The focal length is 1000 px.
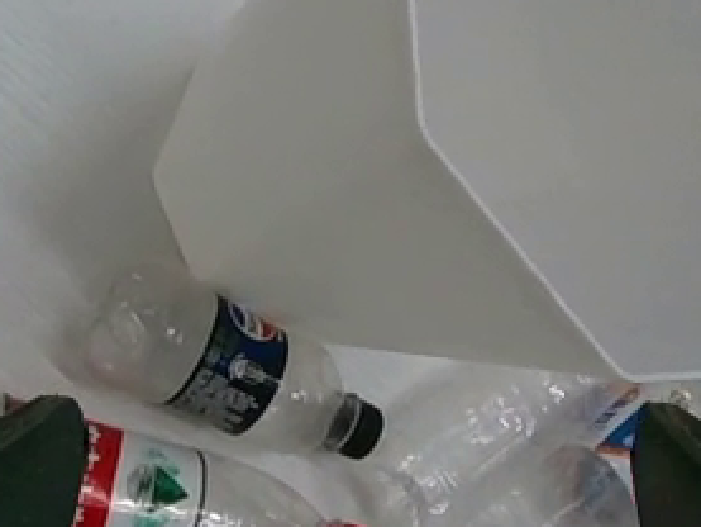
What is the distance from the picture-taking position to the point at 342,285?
352 millimetres

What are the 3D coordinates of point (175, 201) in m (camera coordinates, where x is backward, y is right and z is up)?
(-0.478, -0.082, 0.029)

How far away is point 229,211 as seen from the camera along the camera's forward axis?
0.403 metres

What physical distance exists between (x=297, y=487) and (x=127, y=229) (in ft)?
0.519

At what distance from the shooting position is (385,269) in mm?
310

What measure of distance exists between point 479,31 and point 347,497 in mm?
256

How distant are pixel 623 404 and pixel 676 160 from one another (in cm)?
24.2

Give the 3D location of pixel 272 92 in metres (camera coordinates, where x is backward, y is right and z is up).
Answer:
(-0.328, -0.025, 0.055)

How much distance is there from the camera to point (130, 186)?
494 millimetres

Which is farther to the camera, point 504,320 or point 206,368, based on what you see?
point 206,368

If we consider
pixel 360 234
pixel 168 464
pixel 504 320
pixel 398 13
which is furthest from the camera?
pixel 168 464

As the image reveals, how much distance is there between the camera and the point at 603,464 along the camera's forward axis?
1.884 feet

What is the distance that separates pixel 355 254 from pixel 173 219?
0.631 ft

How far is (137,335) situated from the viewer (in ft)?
1.429

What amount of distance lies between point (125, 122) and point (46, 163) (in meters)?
0.044

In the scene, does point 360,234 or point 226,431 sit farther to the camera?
point 226,431

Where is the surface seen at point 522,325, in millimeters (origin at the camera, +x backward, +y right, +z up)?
(-272, 47, -17)

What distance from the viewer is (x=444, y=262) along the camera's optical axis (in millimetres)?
275

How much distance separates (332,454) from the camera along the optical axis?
527mm

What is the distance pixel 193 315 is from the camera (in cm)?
44.5

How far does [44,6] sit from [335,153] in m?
0.263

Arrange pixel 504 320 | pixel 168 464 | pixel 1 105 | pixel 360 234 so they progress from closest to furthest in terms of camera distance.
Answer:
pixel 504 320, pixel 360 234, pixel 168 464, pixel 1 105

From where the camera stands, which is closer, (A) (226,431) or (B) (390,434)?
(A) (226,431)
